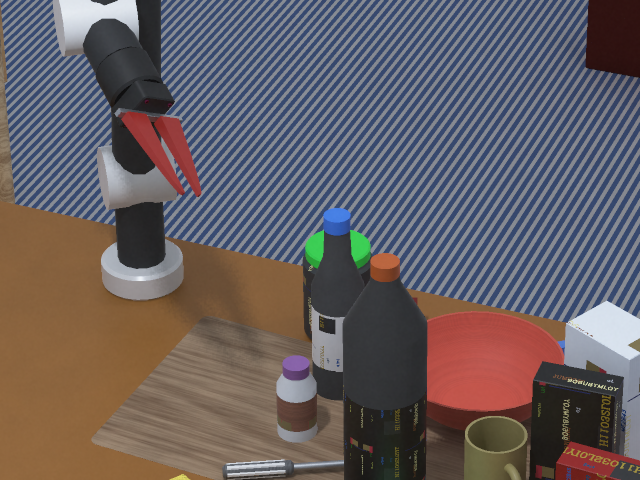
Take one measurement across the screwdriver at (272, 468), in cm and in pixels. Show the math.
Actual size ≈ 13.3 cm
Edges: (222, 472), (343, 464)
Size in pixels = √((343 − 222)² + (472 − 464)²) = 121 px
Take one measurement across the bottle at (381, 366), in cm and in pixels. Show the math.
Actual size ≈ 8.6 cm
Edges: (343, 366), (426, 366)
Size in pixels = 426 − 343 = 83 px
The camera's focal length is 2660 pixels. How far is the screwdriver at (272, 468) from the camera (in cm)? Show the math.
Distance = focal length × actual size / size in pixels = 2660 × 13.3 / 121 = 292.4 cm
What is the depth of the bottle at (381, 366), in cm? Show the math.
Distance = focal length × actual size / size in pixels = 2660 × 8.6 / 83 = 275.6 cm
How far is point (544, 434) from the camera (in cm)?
279.0
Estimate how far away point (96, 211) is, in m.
5.17
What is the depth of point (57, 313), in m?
3.19
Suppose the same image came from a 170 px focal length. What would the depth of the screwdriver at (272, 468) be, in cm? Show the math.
Distance = focal length × actual size / size in pixels = 170 × 13.3 / 121 = 18.7 cm
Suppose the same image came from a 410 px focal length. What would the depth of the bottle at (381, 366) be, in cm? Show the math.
Distance = focal length × actual size / size in pixels = 410 × 8.6 / 83 = 42.5 cm
